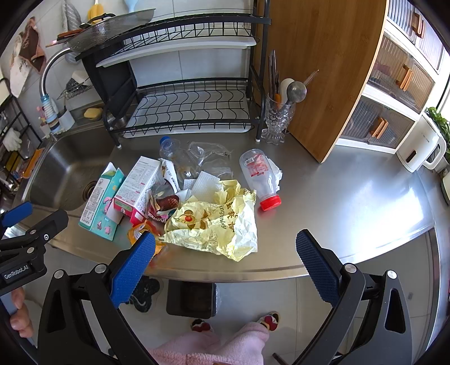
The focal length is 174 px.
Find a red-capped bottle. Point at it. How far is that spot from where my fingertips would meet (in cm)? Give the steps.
Where the fingertips would meet: at (225, 232), depth ≈ 12.9 cm
Red-capped bottle: at (260, 175), depth ≈ 32.0 cm
Forward = object depth - fingertip depth = 32.0 - 12.9 = 19.1 cm
Right of the fingertips ≈ 6.6 cm
Down from the fingertips ≈ -5.3 cm
Distance = √(forward² + right² + down²) = √(19.1² + 6.6² + (-5.3)²) = 20.9 cm
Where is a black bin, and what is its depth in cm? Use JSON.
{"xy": [191, 299], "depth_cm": 74.1}
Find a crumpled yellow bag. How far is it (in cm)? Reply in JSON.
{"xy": [217, 221], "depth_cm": 25.0}
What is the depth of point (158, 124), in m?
0.375
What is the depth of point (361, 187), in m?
0.367
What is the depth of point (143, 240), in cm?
9.7
